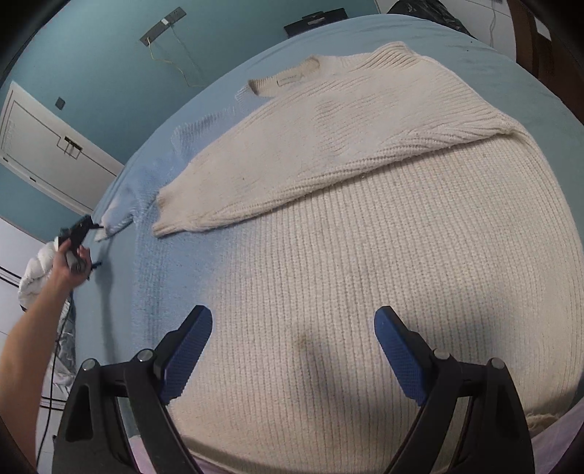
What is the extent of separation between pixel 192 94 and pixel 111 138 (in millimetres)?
795

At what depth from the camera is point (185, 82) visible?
1.106 m

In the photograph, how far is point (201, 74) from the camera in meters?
1.090

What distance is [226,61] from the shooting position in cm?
105.4

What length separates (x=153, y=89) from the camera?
1.058 m

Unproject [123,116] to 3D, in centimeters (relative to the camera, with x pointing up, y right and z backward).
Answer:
(100.8, -127.4, -112.9)

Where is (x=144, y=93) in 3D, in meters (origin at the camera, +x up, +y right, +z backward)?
(1.101, -1.043, -1.057)

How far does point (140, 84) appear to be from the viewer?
0.975 m

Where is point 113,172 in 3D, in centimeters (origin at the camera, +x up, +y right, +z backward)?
(69.7, -163.3, -150.0)

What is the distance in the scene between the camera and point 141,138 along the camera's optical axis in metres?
1.355

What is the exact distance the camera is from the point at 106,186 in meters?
1.572

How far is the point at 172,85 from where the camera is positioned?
3.578ft

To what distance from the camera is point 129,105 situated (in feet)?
3.521
